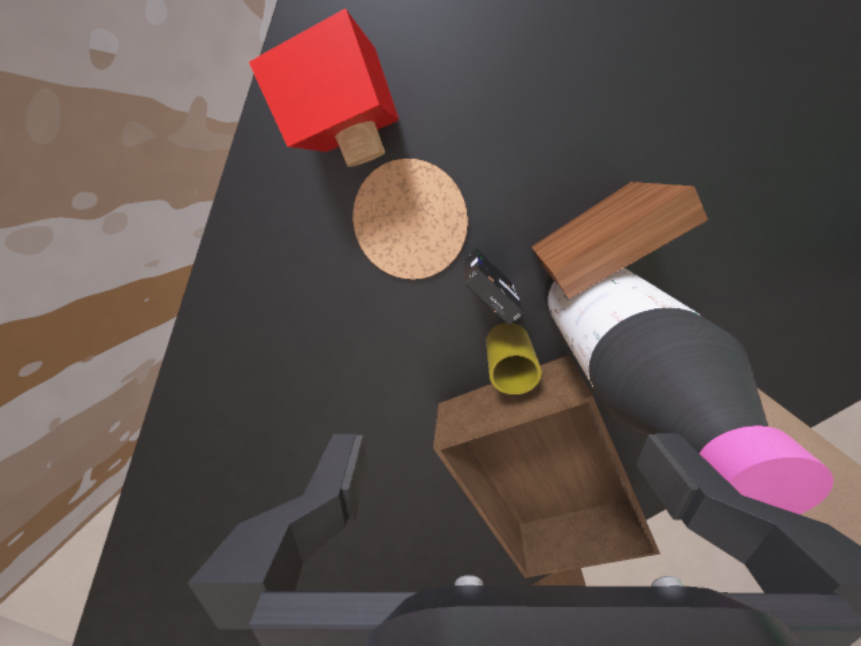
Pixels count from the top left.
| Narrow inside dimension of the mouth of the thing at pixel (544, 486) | 131 mm |
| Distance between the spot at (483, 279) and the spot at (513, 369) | 112 mm |
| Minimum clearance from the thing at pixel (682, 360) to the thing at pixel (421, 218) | 79 mm |
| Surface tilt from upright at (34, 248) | 0° |
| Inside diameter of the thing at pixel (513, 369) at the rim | 34 mm |
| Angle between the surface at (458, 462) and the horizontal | 89° |
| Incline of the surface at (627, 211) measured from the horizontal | 90° |
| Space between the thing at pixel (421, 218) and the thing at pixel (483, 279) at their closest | 8 mm |
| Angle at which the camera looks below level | 64° |
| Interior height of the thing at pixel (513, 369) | 51 mm |
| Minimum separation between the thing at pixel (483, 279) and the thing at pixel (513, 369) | 28 mm |
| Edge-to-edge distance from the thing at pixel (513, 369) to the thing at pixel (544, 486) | 18 mm |
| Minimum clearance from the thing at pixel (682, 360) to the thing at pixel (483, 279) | 28 mm |
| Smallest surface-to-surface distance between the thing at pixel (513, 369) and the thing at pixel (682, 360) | 26 mm |
